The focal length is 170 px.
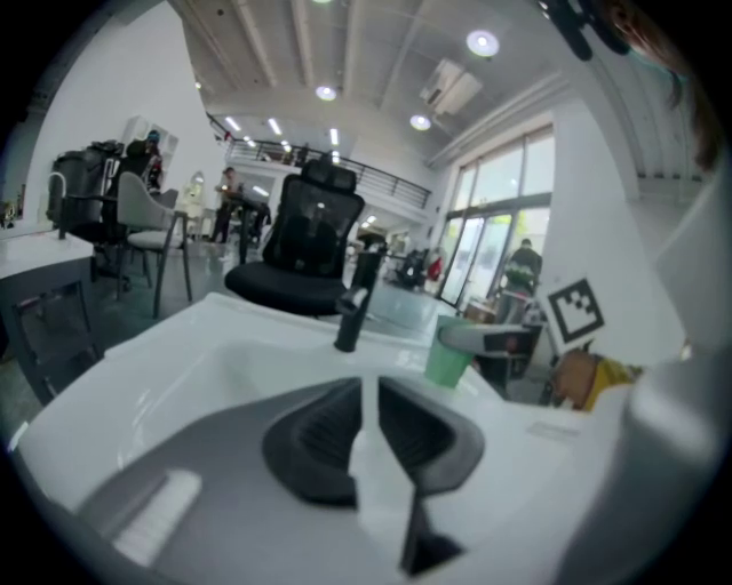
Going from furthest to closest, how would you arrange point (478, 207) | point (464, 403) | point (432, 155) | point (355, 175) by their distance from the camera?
point (432, 155), point (478, 207), point (355, 175), point (464, 403)

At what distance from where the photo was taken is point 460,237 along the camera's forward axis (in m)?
4.123

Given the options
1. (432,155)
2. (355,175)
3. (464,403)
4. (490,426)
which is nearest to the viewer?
(490,426)

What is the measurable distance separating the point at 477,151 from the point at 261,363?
5.907 meters

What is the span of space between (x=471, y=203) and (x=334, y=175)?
176.36 inches

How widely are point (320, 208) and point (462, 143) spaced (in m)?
5.314

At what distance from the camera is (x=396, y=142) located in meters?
4.703

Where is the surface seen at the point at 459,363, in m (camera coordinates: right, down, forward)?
(0.117, 0.091, 0.197)

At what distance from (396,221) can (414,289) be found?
2.772m

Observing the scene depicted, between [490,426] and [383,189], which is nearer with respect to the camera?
[490,426]

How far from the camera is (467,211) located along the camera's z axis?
392.8cm

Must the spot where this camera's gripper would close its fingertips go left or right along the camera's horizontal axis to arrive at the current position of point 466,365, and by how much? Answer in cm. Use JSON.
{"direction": "right", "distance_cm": 12.0}

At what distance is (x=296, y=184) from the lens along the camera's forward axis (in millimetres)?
874

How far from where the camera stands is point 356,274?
272 millimetres

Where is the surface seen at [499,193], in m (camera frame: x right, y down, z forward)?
(2.939, -2.232, 2.991)

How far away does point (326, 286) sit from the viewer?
2.601ft

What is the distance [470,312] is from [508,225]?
2.210 metres

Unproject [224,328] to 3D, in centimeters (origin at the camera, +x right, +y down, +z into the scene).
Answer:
(-23.5, 5.8, 23.3)

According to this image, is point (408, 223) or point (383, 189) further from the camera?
point (408, 223)

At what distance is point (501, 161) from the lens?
290.1cm

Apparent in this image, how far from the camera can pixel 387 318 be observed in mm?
2051

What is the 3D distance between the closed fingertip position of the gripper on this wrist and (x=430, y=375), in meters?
0.149

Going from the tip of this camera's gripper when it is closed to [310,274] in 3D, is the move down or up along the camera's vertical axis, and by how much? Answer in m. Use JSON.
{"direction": "up", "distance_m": 0.157}

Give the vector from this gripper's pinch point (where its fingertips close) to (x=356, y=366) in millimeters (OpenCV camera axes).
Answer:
(-27, 66, 158)

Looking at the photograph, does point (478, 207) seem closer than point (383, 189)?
Yes

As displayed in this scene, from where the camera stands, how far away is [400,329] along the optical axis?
183.3cm

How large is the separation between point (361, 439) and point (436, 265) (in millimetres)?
4573
